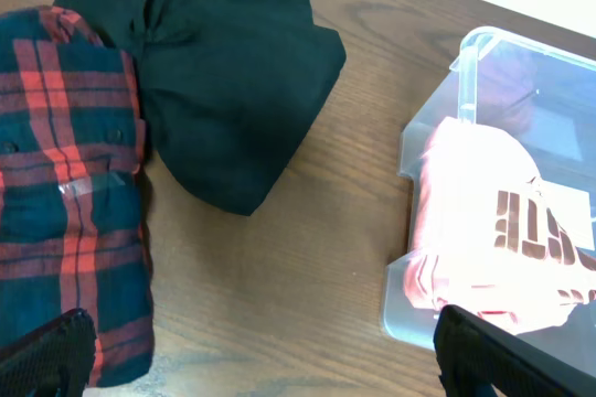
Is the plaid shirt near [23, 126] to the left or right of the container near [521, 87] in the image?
left
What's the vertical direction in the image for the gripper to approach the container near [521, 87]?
up
